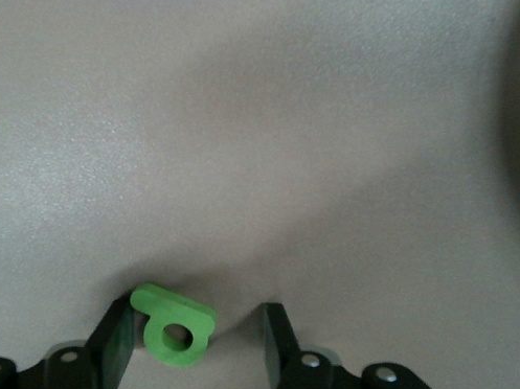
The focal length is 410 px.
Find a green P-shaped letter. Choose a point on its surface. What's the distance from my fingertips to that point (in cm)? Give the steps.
Where the fingertips would meet: pixel (197, 333), depth ≈ 16.4 cm
Green P-shaped letter: pixel (167, 309), depth ≈ 14.5 cm
Forward = object depth − fingertip depth = 14.5 − 16.4 = -1.9 cm
Right of the fingertips ≈ -0.9 cm
Down from the fingertips ≈ -1.6 cm
Distance = √(forward² + right² + down²) = √((-1.9)² + (-0.9)² + (-1.6)²) = 2.6 cm
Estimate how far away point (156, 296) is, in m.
0.144
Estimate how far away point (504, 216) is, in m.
0.144
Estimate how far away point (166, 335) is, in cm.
15.1
